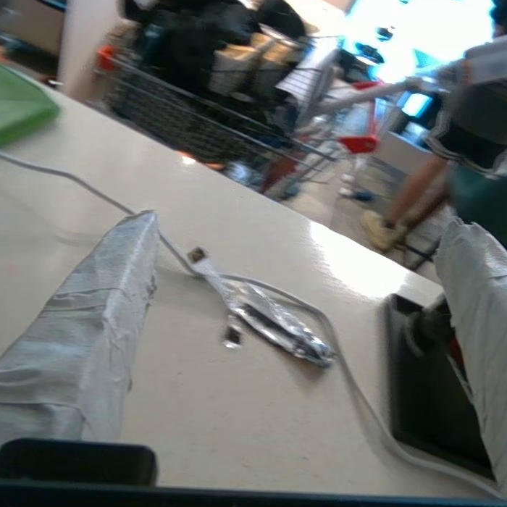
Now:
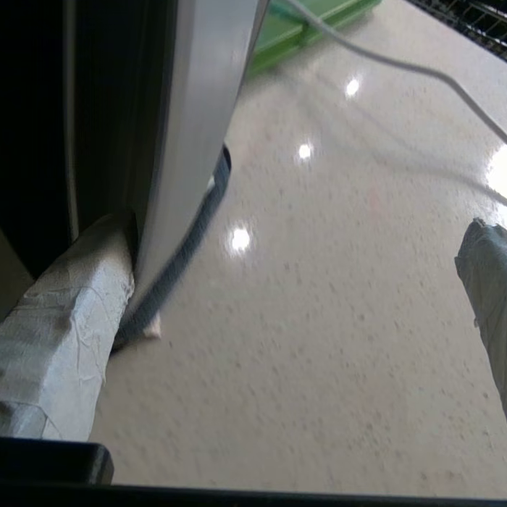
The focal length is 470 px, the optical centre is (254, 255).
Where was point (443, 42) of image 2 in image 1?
[119, 141]
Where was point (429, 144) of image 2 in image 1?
[78, 224]
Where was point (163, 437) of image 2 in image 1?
out of view
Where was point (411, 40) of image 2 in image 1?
[89, 141]
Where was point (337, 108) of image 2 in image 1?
out of view
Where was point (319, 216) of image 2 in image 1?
out of view
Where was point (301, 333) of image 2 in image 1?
out of view
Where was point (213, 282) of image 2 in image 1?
out of view
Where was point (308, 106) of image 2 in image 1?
out of view
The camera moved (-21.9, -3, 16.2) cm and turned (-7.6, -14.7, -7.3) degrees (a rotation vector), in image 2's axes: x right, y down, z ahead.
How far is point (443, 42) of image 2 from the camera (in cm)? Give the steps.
Same point in image 1: (119, 141)
Lens distortion: small
With the camera's turn undone = (119, 141) rotated by (7.6, 14.7, 7.3) degrees = (259, 69)
Disparity in x = 259 − 443 = -184 px
Pixels from centre = 259 − 254 = 5 px
Depth = (focal length × move right − pixels from centre × move ahead) ÷ disparity = (470 × (-21.9) − 5 × 16.2) ÷ (-184) = (-10293 − 81) ÷ (-184) = -10374 ÷ (-184) = 56.4 cm
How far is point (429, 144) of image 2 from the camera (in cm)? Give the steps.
Same point in image 1: (78, 224)
Lens distortion: small
With the camera's turn undone = (78, 224) rotated by (7.6, 14.7, 7.3) degrees = (213, 150)
Disparity in x = 213 − 429 = -216 px
Pixels from centre = 213 − 254 = -41 px
Depth = (focal length × move right − pixels from centre × move ahead) ÷ disparity = (470 × (-21.9) − (-41) × 16.2) ÷ (-216) = (-10293 − (-664.2)) ÷ (-216) = -9628.8 ÷ (-216) = 44.6 cm
